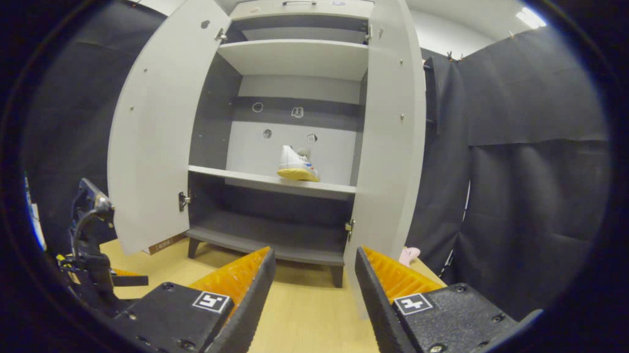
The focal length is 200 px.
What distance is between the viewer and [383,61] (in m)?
0.30

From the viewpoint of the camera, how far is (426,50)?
2.949 ft

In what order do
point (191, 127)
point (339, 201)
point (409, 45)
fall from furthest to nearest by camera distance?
point (339, 201) → point (191, 127) → point (409, 45)

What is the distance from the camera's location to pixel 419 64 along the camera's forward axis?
184mm

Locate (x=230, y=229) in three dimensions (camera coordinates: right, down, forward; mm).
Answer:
(-251, 182, 530)

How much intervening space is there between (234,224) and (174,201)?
21.6 cm

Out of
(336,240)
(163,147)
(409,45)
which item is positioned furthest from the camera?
(336,240)

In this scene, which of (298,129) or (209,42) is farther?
(298,129)

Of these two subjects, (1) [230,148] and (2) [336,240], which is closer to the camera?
(2) [336,240]

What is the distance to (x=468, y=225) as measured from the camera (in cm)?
86.6

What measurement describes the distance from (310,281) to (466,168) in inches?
41.52

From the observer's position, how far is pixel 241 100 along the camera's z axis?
0.72 meters

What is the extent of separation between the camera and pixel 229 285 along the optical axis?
8.6 centimetres

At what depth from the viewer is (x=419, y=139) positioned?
0.19 m

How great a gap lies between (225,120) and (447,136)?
43.49 inches

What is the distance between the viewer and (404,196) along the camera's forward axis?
0.20 metres

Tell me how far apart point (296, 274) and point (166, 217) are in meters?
0.41

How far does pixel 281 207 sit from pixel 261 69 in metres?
0.61

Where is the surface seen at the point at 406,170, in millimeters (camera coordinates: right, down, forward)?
(103, -8, 204)

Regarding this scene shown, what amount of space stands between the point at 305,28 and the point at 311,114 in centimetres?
39.8

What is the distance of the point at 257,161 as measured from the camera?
0.75 meters

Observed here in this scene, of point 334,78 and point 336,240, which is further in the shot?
point 334,78

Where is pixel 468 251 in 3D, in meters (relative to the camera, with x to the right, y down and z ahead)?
(0.910, 0.508, 0.817)
